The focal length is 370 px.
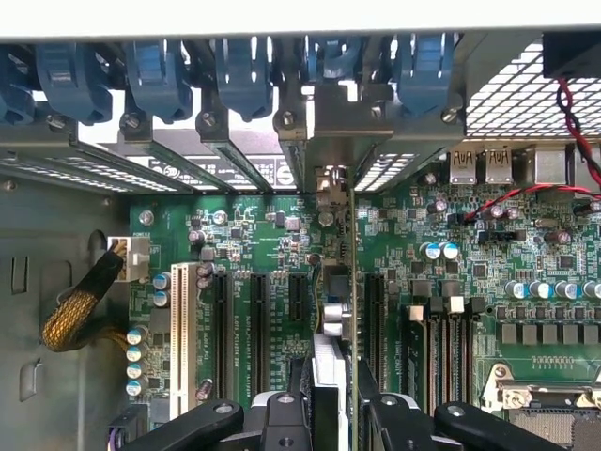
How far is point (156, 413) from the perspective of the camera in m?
0.201

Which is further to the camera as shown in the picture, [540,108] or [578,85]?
[540,108]

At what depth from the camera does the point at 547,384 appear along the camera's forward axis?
19.3cm

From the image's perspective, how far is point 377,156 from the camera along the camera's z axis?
11.0 centimetres

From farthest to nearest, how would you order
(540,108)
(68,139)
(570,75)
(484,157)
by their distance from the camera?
(484,157), (540,108), (68,139), (570,75)

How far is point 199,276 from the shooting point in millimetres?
201

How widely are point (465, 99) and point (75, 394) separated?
0.660 ft

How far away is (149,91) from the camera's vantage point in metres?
0.084

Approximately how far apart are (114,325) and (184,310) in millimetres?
42

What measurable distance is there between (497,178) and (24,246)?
21.4 cm

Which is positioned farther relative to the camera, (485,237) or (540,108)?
(485,237)

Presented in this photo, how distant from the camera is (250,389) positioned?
20.2 cm

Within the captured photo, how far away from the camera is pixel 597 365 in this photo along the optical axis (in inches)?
7.68

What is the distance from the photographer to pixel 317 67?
0.090 meters

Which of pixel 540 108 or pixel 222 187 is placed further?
pixel 222 187

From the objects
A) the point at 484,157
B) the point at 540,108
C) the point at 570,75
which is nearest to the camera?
the point at 570,75

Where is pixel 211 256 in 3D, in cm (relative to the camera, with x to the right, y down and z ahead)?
(-4.8, 1.5, 20.4)

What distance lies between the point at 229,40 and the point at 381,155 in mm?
54

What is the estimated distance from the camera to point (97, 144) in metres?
0.107

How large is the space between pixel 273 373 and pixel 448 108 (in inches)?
6.45

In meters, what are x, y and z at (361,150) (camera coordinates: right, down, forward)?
(0.018, -0.024, 0.111)

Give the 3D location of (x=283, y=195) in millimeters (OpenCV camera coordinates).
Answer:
(-9, -19, 205)

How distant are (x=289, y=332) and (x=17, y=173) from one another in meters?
0.142
